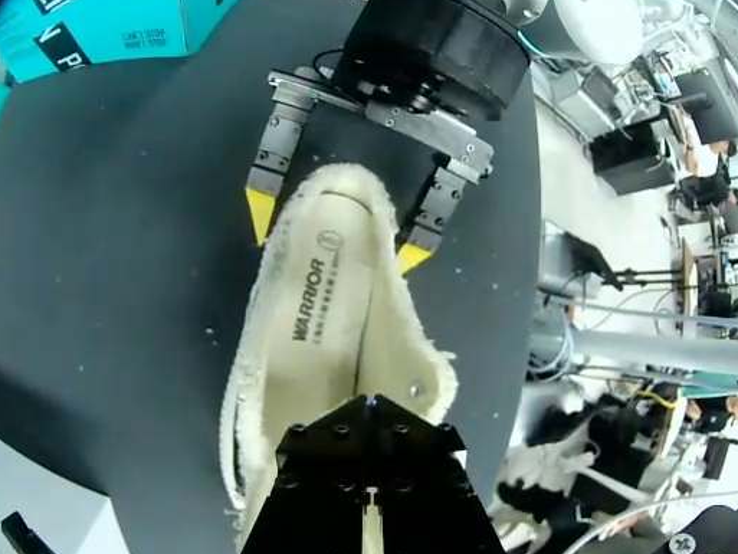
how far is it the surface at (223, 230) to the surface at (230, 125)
0.083m

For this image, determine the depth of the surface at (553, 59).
1.372m

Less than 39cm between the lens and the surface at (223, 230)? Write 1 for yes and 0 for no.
1

